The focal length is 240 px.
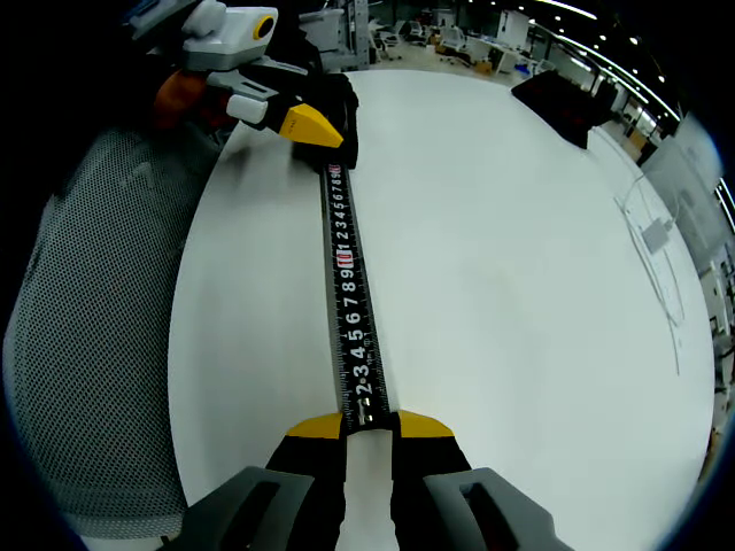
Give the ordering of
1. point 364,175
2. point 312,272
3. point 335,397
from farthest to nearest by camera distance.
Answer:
point 364,175, point 312,272, point 335,397

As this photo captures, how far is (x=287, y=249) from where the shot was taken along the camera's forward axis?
0.17 metres

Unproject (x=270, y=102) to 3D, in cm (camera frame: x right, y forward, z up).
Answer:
(-7.8, 13.5, 14.7)

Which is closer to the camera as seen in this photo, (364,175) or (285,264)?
(285,264)

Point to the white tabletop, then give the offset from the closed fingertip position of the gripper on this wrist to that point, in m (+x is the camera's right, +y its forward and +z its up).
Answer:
(517,287), offset (0.101, 0.026, 0.064)

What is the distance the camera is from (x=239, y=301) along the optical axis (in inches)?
6.08

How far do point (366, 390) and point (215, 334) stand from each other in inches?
4.53

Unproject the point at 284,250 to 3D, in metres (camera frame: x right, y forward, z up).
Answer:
(-0.063, 0.168, 0.030)

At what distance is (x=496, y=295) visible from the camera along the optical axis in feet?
0.49

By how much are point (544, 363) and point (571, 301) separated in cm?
6.0

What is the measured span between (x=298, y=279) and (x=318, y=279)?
1.5 cm

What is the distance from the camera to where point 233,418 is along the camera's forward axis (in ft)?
0.40

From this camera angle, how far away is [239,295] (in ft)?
0.51

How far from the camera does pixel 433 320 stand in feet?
0.48

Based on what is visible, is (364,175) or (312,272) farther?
(364,175)

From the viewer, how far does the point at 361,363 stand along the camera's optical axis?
116mm

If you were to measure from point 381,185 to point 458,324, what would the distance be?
0.13 metres

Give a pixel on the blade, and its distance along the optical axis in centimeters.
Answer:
(348,287), 13.7 centimeters

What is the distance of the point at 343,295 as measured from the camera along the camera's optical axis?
0.440 ft
